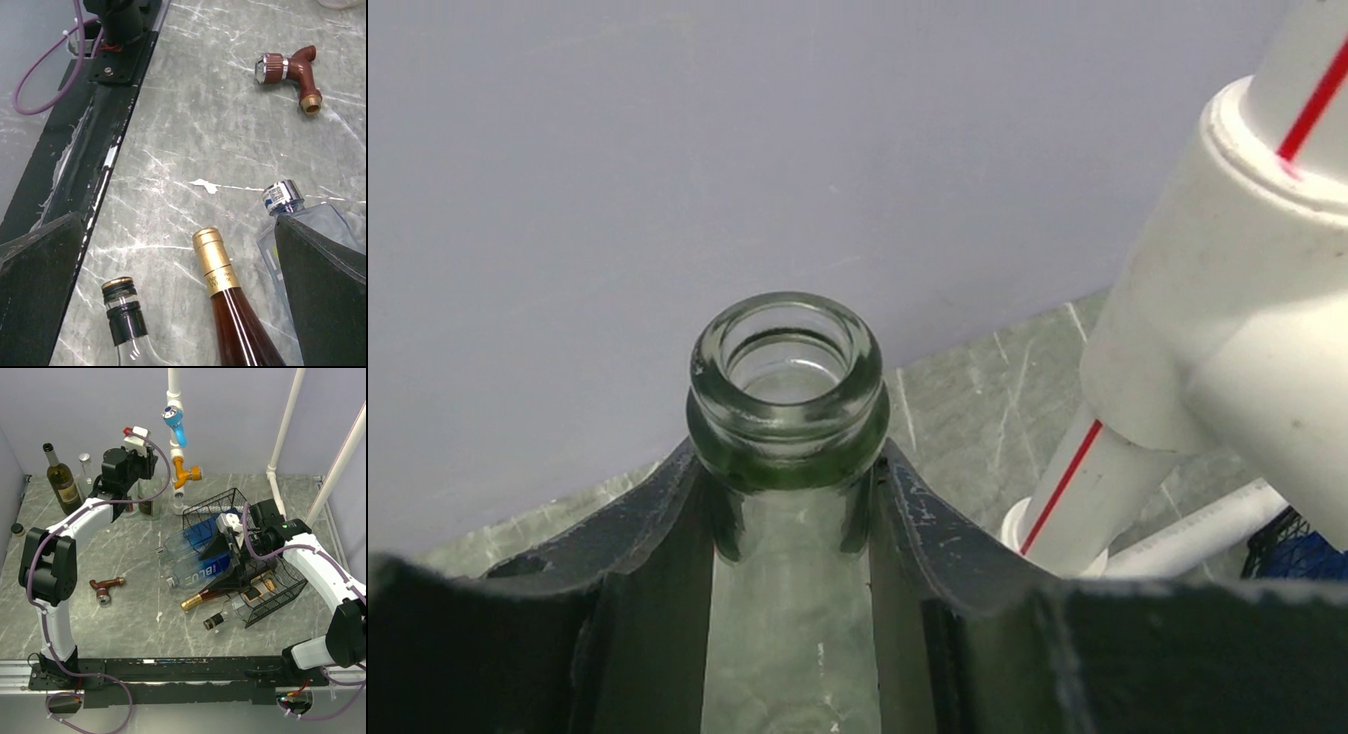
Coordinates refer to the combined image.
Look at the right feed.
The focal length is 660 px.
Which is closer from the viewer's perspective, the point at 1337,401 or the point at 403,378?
the point at 1337,401

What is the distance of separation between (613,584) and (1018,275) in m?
0.433

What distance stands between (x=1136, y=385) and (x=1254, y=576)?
12.41 inches

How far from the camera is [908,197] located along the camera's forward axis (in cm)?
36.9

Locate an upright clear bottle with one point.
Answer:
[790,369]

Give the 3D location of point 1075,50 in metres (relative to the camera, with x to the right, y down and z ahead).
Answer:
(0.112, -0.164, 0.345)

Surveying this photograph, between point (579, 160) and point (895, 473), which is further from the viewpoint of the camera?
point (579, 160)

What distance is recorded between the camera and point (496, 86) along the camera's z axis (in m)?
0.235

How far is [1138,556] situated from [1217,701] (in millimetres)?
374

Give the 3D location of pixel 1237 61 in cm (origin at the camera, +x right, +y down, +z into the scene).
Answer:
(22.8, -18.5, 40.7)

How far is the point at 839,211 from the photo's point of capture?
35.6 centimetres

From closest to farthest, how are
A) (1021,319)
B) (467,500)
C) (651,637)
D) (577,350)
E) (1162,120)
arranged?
(651,637)
(577,350)
(467,500)
(1162,120)
(1021,319)

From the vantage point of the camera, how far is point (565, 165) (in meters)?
0.268

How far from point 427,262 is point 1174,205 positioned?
0.936ft

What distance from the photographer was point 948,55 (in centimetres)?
31.3

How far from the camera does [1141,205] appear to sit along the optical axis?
0.477 metres

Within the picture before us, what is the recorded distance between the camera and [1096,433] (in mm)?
146

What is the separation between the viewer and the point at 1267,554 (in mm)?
372
